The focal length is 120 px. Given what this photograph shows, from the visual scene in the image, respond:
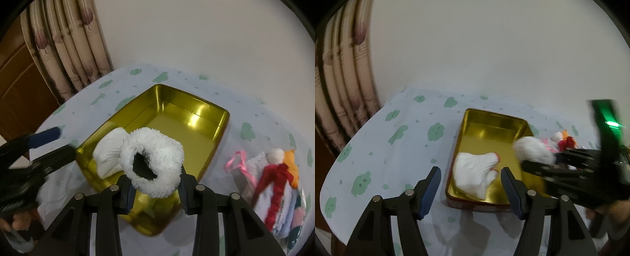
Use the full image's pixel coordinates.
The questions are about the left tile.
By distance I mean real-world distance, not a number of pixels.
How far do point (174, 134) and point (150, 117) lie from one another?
72mm

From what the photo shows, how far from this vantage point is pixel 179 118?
25.9 centimetres

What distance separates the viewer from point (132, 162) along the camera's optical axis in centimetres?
9.1

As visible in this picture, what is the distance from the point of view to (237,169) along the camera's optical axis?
0.175 meters

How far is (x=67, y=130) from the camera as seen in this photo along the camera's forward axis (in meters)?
0.264

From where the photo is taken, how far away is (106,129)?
20.6cm

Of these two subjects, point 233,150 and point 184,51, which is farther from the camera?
point 184,51

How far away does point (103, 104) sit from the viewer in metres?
0.312

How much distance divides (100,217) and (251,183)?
0.623ft

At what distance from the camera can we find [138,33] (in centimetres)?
37.9

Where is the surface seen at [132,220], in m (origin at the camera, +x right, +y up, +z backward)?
(-0.028, -0.097, -0.110)

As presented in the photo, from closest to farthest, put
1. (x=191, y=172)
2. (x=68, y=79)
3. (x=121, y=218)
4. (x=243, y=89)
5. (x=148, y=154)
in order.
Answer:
(x=148, y=154) < (x=121, y=218) < (x=191, y=172) < (x=243, y=89) < (x=68, y=79)

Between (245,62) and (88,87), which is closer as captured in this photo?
(245,62)

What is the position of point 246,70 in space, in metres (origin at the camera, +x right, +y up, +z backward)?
(0.257, 0.183, -0.242)

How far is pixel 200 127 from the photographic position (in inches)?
9.32

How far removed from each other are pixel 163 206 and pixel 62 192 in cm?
19.6

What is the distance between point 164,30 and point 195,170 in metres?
0.440
